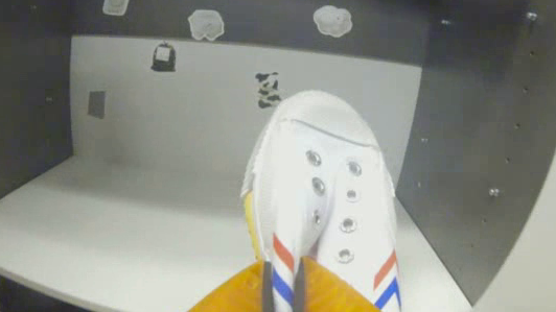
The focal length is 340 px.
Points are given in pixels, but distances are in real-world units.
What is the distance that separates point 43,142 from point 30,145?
0.089 feet

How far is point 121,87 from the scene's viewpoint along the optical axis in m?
0.42

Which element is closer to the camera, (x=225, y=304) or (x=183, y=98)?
(x=225, y=304)

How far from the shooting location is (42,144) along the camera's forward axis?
378 millimetres

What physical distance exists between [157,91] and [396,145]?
0.34 metres

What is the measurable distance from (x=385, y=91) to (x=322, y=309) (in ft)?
1.20

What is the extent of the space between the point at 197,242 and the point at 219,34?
27.9 cm

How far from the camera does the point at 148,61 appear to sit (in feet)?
1.33

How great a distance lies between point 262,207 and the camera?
0.471ft

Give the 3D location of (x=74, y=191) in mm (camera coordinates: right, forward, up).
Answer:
(-248, 359, -56)

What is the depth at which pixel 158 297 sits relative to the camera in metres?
0.23

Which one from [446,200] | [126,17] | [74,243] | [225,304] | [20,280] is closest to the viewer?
[225,304]

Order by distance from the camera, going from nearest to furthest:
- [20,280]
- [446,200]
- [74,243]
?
[20,280]
[74,243]
[446,200]

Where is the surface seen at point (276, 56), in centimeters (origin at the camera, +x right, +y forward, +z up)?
(-0.2, 40.1, 13.9)

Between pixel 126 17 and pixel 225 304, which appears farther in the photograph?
pixel 126 17

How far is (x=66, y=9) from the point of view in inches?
14.00

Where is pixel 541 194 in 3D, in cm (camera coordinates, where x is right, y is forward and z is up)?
(16.4, 16.3, -3.3)

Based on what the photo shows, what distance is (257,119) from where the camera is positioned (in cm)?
43.2

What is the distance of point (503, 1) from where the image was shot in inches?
8.28

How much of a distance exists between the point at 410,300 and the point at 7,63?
48.8 centimetres

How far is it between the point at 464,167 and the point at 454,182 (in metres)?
0.03

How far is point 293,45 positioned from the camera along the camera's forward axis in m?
0.40

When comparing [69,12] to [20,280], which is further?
[69,12]
